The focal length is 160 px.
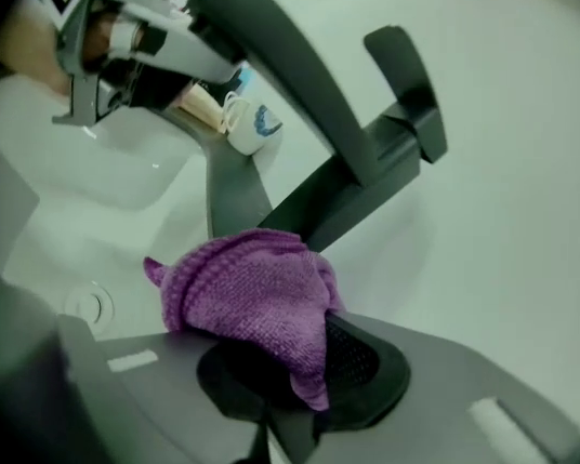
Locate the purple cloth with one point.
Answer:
[252,294]

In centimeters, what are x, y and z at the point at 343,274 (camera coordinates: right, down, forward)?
(5.3, 4.3, 15.6)

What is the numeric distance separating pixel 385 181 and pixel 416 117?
42 millimetres

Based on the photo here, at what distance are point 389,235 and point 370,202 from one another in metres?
0.057

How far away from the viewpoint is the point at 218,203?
161mm

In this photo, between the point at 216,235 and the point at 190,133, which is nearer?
the point at 216,235

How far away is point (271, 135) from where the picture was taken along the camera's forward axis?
0.910 ft

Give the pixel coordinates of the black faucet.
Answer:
(335, 160)

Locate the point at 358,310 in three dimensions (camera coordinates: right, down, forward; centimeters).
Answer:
(6.3, 7.6, 13.8)

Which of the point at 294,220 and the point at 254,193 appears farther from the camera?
the point at 254,193

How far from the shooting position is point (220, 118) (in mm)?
261

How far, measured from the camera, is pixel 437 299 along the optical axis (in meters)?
0.097

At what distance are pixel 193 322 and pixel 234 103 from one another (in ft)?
1.092

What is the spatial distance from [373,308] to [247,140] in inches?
12.19

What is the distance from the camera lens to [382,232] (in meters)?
0.139

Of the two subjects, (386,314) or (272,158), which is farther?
(272,158)

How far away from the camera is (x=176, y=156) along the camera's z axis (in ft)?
0.701

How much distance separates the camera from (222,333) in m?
0.064

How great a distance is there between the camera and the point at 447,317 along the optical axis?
0.088 m
